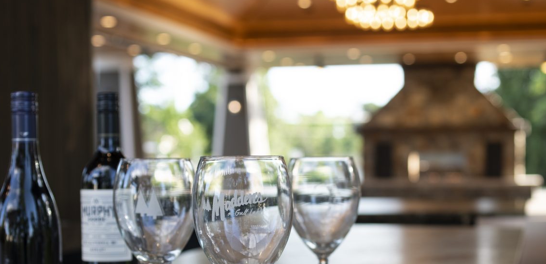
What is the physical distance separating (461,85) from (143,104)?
1384cm

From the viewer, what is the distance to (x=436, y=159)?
14.5 metres

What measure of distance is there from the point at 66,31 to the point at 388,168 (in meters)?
11.5

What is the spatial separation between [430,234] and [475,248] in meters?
0.34

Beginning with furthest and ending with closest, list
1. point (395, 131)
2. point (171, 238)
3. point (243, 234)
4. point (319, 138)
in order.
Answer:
point (319, 138), point (395, 131), point (171, 238), point (243, 234)

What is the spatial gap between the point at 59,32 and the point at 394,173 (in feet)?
38.3

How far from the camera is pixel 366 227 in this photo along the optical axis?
2.53 metres

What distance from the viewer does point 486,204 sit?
13.5ft

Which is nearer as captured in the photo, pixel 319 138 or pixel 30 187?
pixel 30 187

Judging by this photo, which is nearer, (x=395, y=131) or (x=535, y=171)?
(x=395, y=131)

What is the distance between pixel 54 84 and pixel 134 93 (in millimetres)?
10687

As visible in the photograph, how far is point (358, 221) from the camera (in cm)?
326

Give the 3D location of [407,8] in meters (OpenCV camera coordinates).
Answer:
(1.28, -1.18, 7.82)

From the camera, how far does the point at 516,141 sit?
46.6ft

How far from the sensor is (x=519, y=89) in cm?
2454

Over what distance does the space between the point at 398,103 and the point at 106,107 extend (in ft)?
45.2

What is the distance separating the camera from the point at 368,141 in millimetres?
14573

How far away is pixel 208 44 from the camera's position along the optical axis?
12665mm

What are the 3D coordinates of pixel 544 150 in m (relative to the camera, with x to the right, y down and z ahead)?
(7.88, 0.53, 23.76)

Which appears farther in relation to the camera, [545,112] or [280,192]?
[545,112]

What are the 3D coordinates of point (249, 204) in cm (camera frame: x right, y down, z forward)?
(-2, 6, 71)

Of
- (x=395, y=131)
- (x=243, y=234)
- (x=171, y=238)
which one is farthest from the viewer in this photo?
(x=395, y=131)

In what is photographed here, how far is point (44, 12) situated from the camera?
327 centimetres
